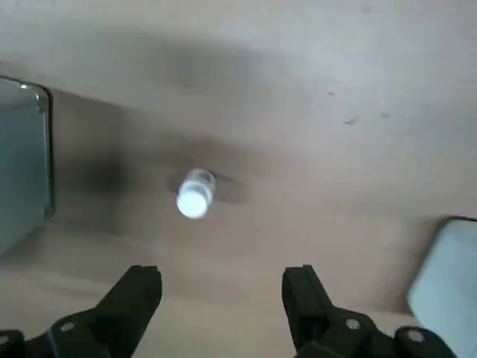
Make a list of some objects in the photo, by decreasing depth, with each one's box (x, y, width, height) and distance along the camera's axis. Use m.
- gray tray: [0, 78, 54, 177], 0.307 m
- white bottle: [177, 169, 38, 50], 0.283 m

